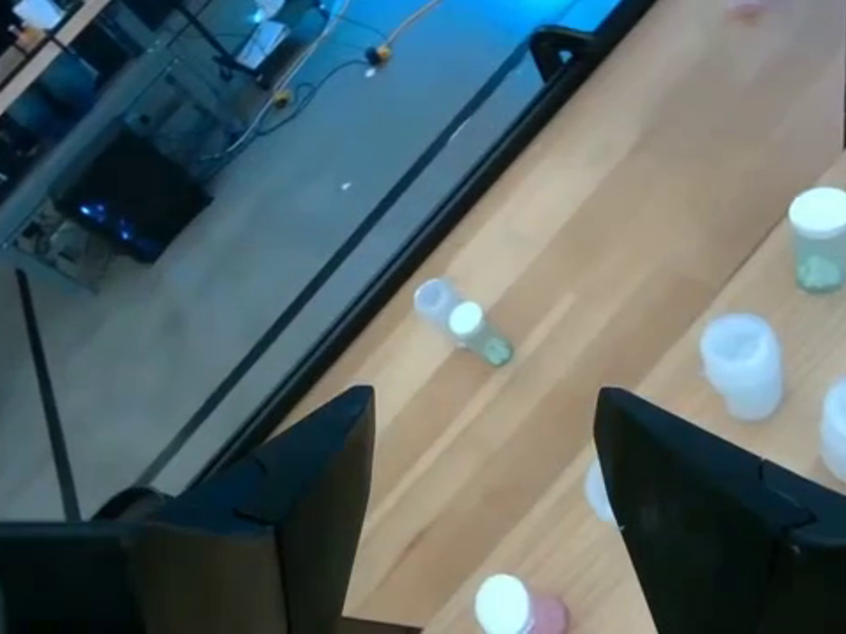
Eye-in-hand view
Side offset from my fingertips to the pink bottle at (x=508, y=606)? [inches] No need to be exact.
I'd say 1 in right.
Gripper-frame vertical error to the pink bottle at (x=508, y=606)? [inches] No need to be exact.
It's 6 in down.
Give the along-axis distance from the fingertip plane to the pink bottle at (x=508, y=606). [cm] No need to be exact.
The pink bottle at (x=508, y=606) is 10 cm ahead.
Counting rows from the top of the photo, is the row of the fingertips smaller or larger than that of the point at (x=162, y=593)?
The row number is smaller for the fingertips.
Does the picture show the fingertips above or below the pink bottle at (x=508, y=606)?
In the picture, the fingertips are above the pink bottle at (x=508, y=606).
